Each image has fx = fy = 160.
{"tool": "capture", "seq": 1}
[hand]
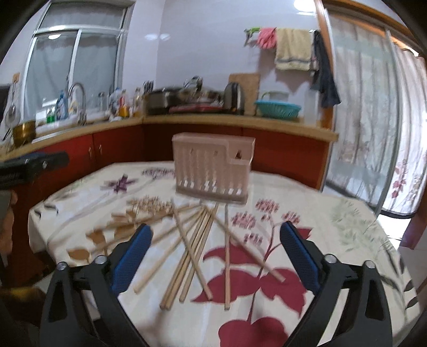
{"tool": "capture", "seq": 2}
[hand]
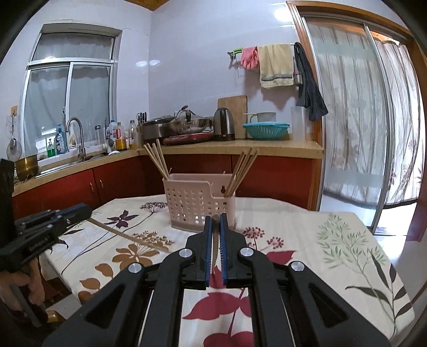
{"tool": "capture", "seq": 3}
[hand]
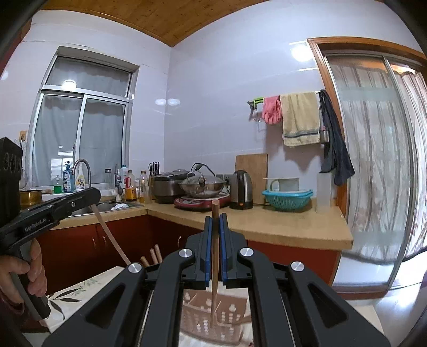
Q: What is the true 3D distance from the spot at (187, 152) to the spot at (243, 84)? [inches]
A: Roughly 32.6 inches in a straight line.
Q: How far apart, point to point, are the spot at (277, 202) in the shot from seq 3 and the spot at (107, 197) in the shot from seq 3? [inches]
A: approx 53.1 inches
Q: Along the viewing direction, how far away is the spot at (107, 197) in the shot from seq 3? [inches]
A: 48.0 inches from the camera.
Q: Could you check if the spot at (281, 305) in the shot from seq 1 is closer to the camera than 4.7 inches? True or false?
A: False.
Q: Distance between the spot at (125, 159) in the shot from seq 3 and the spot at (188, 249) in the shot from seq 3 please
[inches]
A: Straight line: 66.6 inches.
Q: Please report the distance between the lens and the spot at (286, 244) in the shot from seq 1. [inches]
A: 3.9 inches or so.
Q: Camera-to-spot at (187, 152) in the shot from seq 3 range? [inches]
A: Estimated at 62.0 inches.
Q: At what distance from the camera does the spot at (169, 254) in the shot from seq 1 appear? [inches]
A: Close to 9.4 inches.
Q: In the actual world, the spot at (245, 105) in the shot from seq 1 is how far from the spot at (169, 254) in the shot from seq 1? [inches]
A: My estimate is 43.5 inches.
